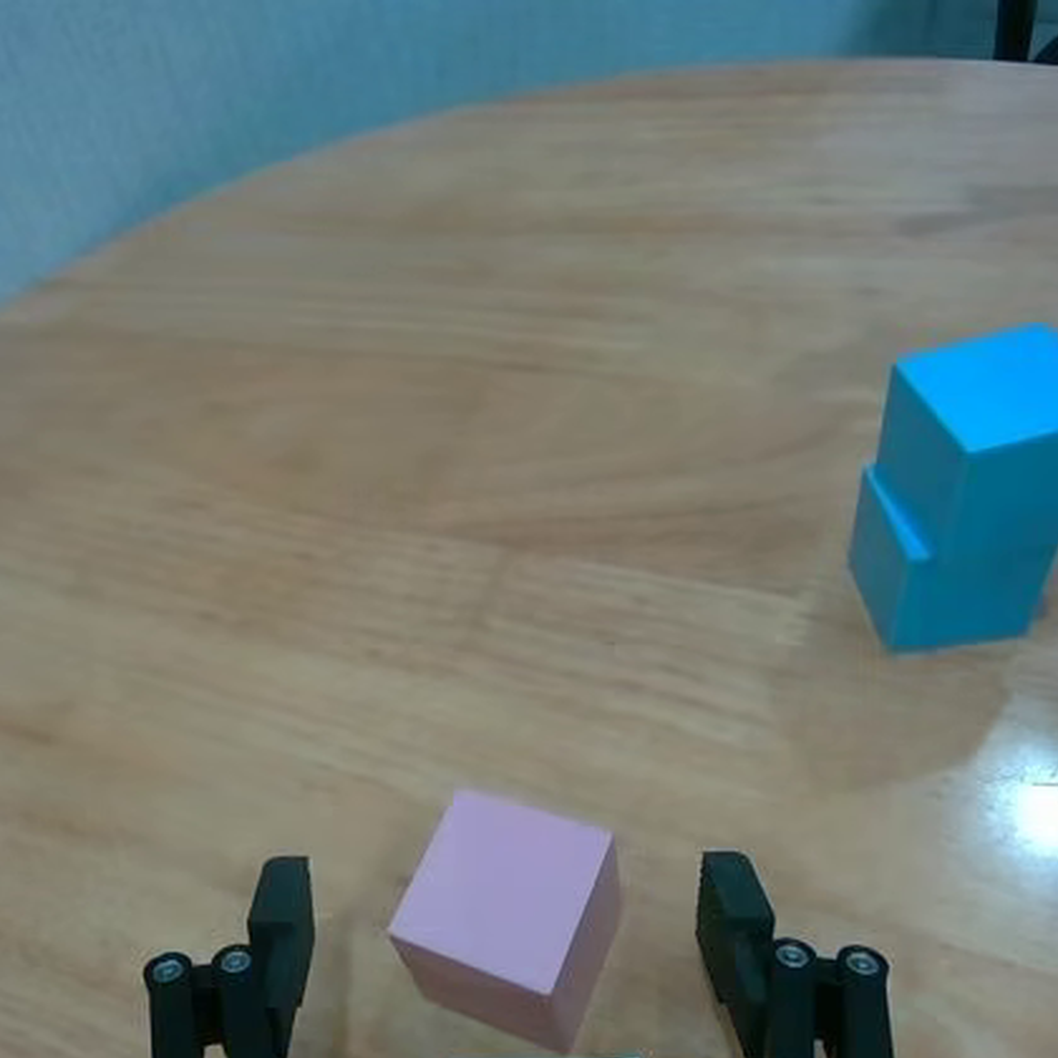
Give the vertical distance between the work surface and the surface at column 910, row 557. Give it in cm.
2.9 cm

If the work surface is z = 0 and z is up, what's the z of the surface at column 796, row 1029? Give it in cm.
4.5 cm

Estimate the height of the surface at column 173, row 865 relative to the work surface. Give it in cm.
0.0 cm

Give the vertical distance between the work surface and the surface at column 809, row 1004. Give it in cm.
4.3 cm

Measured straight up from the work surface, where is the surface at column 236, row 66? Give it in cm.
3.2 cm

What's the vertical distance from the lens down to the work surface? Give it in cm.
18.4 cm

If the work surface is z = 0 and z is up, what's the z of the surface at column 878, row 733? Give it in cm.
0.0 cm

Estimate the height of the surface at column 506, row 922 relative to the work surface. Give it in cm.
3.1 cm

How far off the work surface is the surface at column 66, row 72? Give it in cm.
6.4 cm

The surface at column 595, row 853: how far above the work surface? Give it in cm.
3.0 cm

